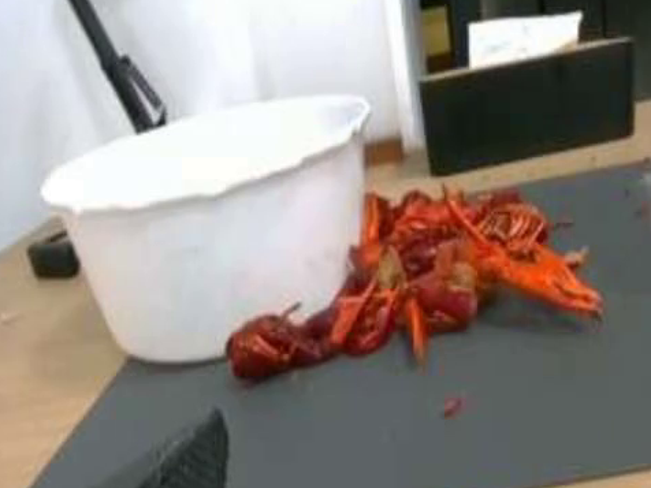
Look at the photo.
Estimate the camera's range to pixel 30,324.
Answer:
roughly 62 cm
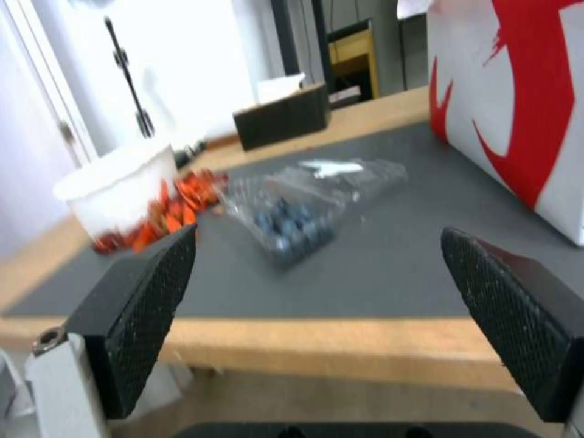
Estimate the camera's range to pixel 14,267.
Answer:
roughly 64 cm
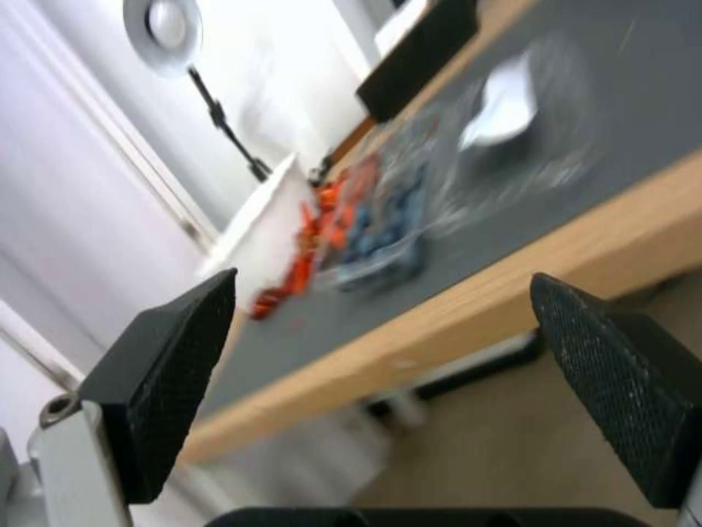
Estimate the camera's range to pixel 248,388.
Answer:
roughly 42 cm
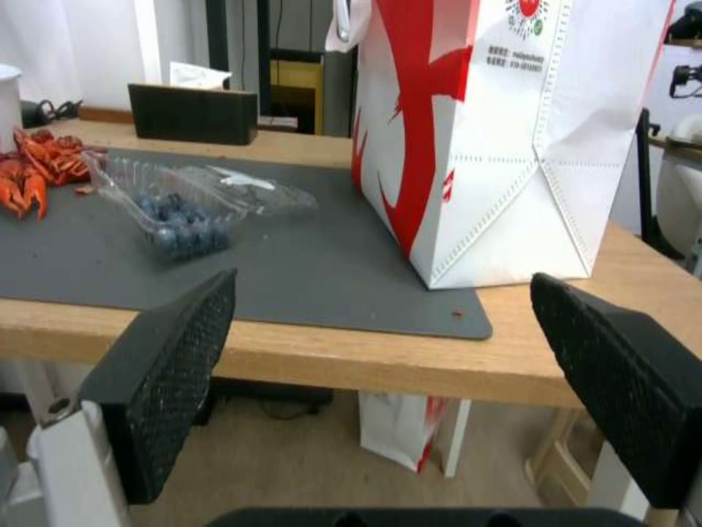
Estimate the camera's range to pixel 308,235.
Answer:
roughly 41 cm
